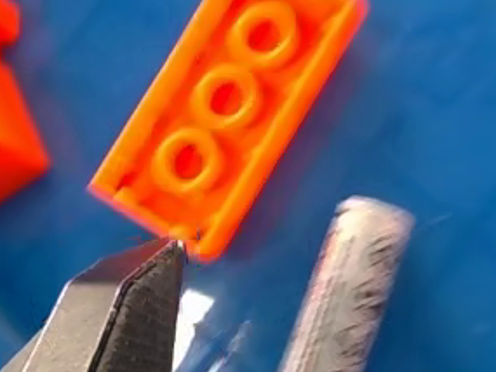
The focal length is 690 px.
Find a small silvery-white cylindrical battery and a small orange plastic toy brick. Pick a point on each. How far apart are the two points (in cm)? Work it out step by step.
Small silvery-white cylindrical battery: pixel (368, 237), depth ≈ 13.5 cm
Small orange plastic toy brick: pixel (188, 164), depth ≈ 14.9 cm
Difference across the image ≈ 4.0 cm
Depth difference = 14.9 - 13.5 = 1.4 cm
Total distance = √(difference across the image² + depth difference²) = √(4.0² + 1.4²) = 4.2 cm
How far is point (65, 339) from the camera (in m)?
0.071
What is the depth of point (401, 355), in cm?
13.4
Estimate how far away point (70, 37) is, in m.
0.176
